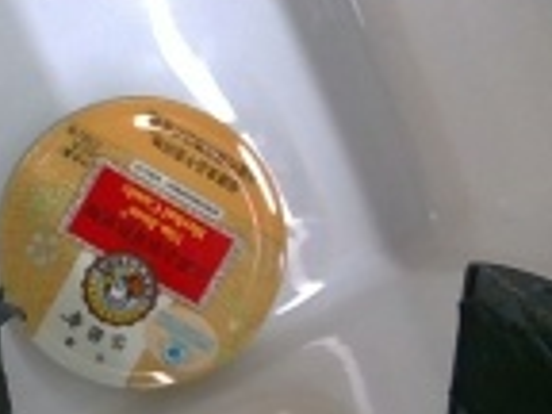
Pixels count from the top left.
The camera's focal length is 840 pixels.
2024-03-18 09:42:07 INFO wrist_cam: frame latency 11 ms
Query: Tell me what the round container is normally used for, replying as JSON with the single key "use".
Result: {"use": "holding herbal candy"}
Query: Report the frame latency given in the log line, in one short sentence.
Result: The frame latency was 11 ms.
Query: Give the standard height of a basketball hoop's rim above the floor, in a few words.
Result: 10 feet (about 3.05 m)
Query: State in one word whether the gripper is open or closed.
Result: Open
Query: please estimate depth for the round yellow tin located at x=139, y=247
Result: 205 mm.
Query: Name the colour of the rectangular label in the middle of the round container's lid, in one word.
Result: Red
